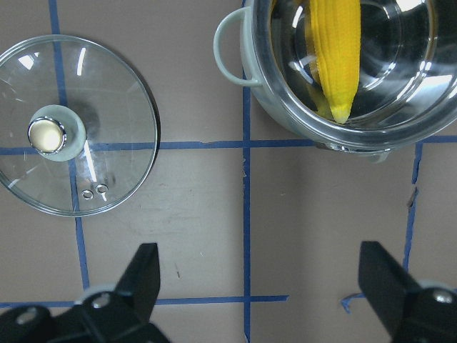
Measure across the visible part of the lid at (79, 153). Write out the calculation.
True span ≈ 23.8 cm
Opposite edges: (79, 38), (79, 216)
Apparent span = 216 - 38 = 178 px
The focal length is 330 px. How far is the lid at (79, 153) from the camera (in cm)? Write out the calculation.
Distance = focal length * true span / apparent span = 330 * 23.8 / 178 = 44.1 cm
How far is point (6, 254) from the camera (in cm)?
48.3
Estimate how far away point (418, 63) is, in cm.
37.3
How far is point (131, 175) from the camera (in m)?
0.46
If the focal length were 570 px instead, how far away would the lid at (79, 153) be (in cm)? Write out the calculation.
Distance = focal length * true span / apparent span = 570 * 23.8 / 178 = 76.2 cm
